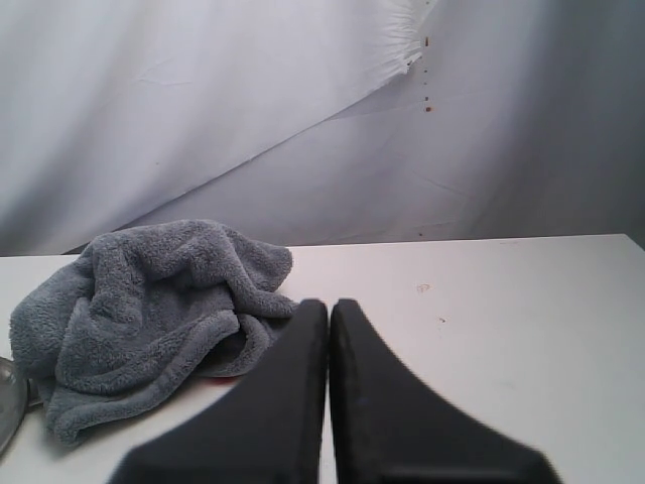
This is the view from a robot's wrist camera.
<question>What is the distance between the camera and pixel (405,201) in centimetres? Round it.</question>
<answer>97 centimetres</answer>
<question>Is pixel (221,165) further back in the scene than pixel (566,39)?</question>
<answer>Yes</answer>
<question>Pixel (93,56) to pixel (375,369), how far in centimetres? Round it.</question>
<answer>94 centimetres</answer>
